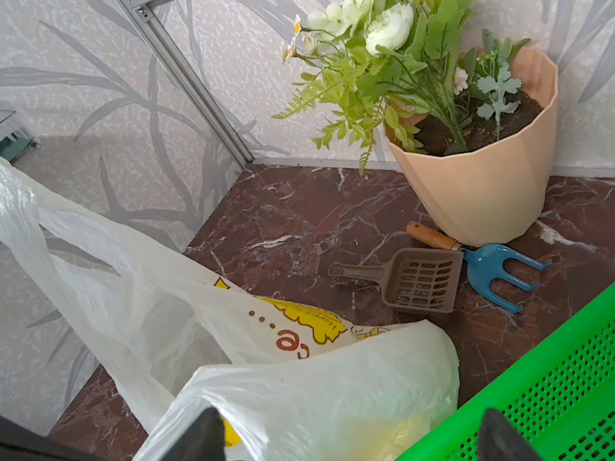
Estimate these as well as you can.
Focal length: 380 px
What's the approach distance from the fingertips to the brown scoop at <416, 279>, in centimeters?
Roughly 37.0 cm.
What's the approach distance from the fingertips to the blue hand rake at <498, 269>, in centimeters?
Roughly 34.0 cm.
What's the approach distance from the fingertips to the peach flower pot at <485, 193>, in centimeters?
Roughly 32.6 cm.
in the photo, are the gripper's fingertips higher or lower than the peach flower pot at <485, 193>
Lower.
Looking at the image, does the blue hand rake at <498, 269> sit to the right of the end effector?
Yes.
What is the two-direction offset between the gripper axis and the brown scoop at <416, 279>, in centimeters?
Right: 9.3 cm and down: 23.3 cm.
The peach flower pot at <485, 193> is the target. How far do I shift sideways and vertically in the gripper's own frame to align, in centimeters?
Right: 15.1 cm and down: 9.0 cm.
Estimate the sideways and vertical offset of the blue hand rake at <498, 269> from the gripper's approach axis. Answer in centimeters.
Right: 18.9 cm and down: 19.6 cm.
